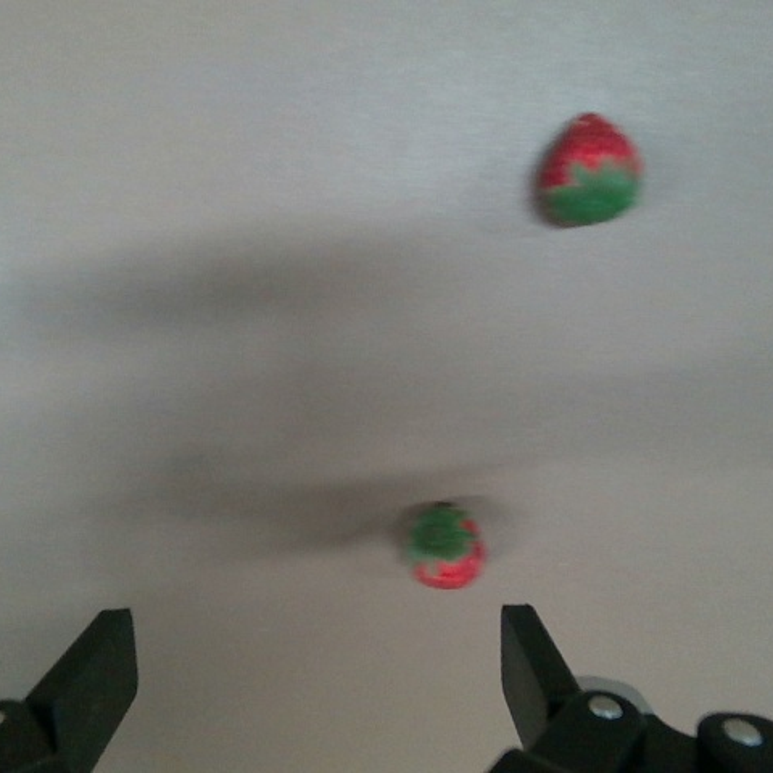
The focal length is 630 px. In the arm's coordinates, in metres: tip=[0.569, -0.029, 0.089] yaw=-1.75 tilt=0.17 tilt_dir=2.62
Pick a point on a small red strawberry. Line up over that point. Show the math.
Small red strawberry: pixel (590, 177)
Spot straight below the gripper: (343, 472)
Offset right in the picture ≈ 0.082 m
Offset up in the picture ≈ 0.112 m
Picture right, in the arm's axes = (cos(yaw), sin(yaw)) = (cos(-1.75), sin(-1.75)) = (-0.178, -0.984)
Picture up, in the arm's axes = (-sin(yaw), cos(yaw)) = (0.984, -0.178)
Move = offset right * picture right + offset up * picture up = 0.082 * (-0.178, -0.984) + 0.112 * (0.984, -0.178) = (0.096, -0.101) m
New position = tip + move = (0.569, -0.029) + (0.096, -0.101) = (0.665, -0.130) m
Length of the move = sqrt(0.096^2 + (-0.101)^2) = 0.139 m
Lined up before the move (within 0.02 m)? 0.139 >= 0.02, so no
